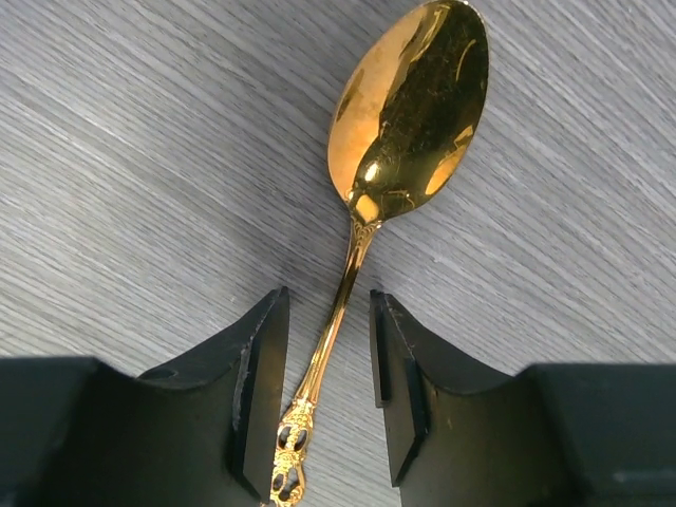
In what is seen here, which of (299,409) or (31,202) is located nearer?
(31,202)

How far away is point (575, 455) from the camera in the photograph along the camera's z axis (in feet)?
0.103

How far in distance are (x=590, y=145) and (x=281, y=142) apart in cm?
10.6

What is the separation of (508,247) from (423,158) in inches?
2.27

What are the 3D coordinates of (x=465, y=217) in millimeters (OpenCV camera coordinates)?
(44, -13, 146)

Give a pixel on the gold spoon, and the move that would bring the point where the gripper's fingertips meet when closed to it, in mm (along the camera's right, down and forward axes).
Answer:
(412, 106), offset (22, -57, -41)

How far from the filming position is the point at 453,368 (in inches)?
3.10

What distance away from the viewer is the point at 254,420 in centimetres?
8.6

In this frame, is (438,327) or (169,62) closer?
(169,62)

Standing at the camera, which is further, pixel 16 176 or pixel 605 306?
pixel 605 306

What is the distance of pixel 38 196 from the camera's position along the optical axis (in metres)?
0.136

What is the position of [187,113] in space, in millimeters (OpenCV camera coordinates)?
(-48, -44, 130)

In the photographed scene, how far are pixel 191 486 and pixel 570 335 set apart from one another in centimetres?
15.4

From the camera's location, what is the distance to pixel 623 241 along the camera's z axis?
0.501ft

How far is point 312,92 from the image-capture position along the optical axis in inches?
5.14

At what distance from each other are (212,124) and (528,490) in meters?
0.127

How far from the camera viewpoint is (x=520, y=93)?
0.440 feet

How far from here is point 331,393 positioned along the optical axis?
166mm
